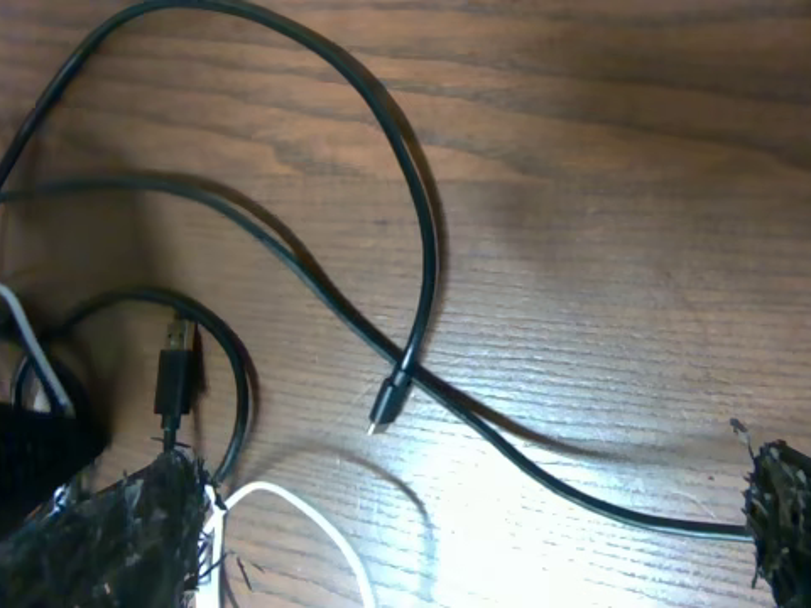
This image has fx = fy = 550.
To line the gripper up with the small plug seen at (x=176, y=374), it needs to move 12 centimeters to the left.
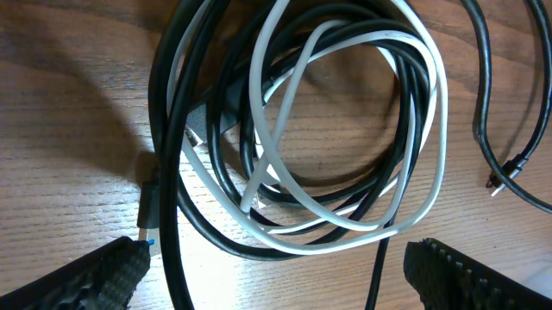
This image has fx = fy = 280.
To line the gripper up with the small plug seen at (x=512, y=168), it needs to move 15 centimeters to the right.
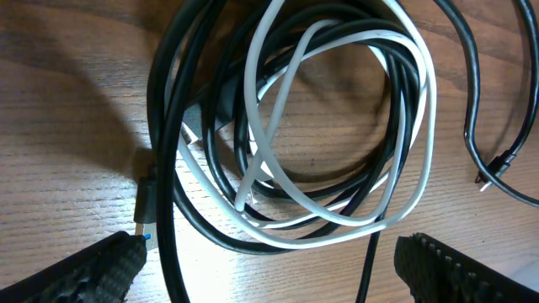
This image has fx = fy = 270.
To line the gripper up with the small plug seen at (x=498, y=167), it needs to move 15 centimeters to the right.
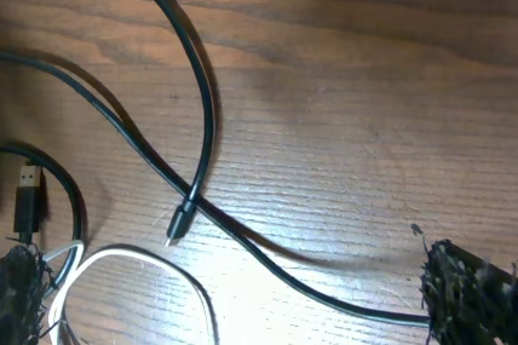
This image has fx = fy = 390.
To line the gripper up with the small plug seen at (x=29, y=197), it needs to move 12 centimeters to the left.
